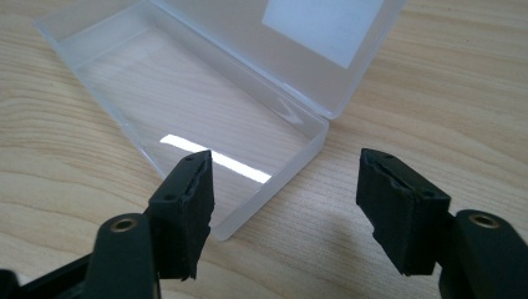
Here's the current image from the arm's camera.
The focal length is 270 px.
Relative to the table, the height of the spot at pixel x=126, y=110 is 0.0 cm.
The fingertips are 2.2 cm off the table.
